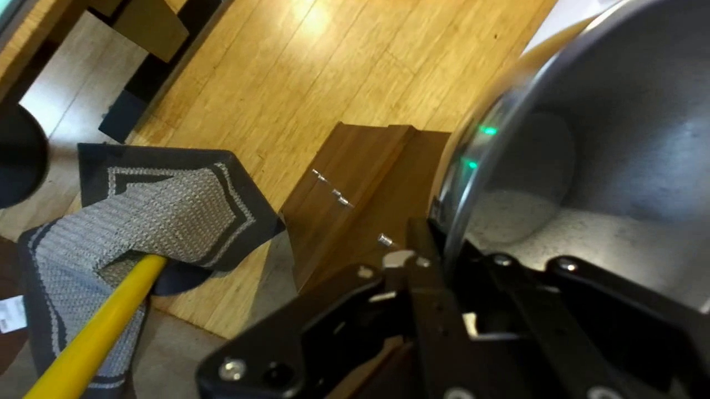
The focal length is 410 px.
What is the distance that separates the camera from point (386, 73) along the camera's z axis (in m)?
1.48

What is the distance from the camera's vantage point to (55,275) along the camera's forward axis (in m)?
1.10

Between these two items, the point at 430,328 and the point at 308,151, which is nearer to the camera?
the point at 430,328

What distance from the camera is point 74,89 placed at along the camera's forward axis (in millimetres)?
1188

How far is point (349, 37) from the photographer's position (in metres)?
1.42

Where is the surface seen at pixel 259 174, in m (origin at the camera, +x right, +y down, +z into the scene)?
(-0.349, -0.098, 1.442)

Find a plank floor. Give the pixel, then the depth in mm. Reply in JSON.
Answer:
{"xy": [355, 72], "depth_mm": 1450}

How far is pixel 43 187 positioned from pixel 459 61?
1.45 metres

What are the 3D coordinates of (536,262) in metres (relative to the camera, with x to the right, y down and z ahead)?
(0.097, 0.033, 0.222)

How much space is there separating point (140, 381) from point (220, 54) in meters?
1.13

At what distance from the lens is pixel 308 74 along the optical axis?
4.640 feet

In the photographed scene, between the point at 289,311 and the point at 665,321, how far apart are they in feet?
0.30

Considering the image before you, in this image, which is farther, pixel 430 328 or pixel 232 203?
pixel 232 203

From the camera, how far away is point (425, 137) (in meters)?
0.66

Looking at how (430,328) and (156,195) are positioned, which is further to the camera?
(156,195)

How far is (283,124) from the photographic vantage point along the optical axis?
1426mm

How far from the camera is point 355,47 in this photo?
56.38 inches

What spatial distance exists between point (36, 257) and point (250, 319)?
2.122ft
